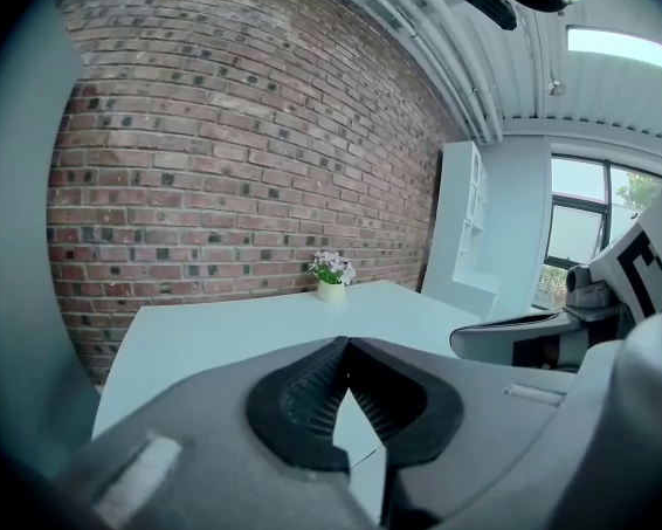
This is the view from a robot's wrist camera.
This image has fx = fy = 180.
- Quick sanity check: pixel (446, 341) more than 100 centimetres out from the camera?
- no
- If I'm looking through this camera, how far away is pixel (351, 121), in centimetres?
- 68.1 centimetres
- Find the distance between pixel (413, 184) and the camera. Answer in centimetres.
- 107.6 centimetres
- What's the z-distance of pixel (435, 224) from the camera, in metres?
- 1.270 metres
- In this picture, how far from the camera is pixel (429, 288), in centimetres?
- 134.4 centimetres
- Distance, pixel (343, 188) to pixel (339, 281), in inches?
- 16.7 inches
